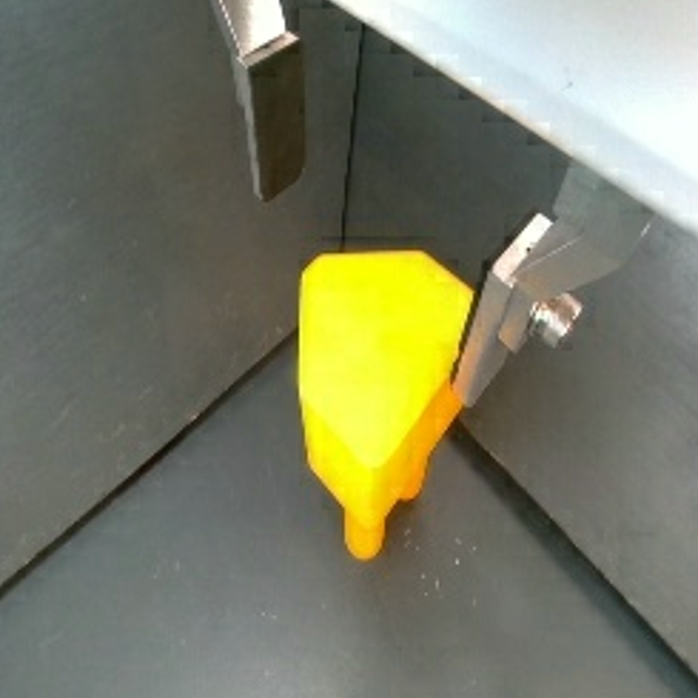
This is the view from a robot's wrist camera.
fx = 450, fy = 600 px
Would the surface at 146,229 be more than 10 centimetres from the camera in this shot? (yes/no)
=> yes
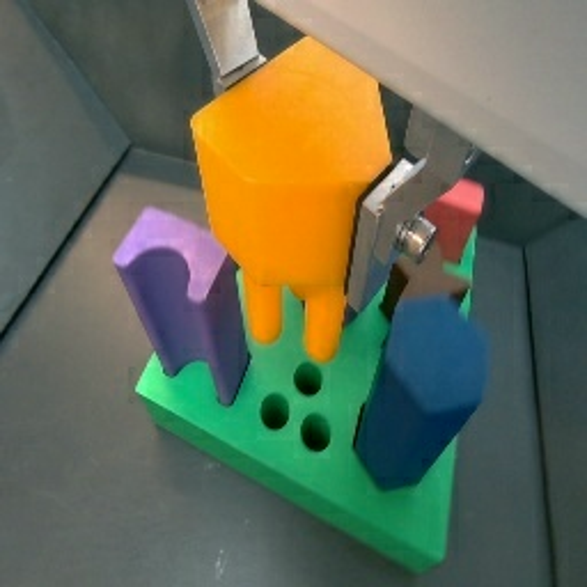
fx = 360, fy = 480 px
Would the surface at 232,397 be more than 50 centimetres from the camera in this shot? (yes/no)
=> no
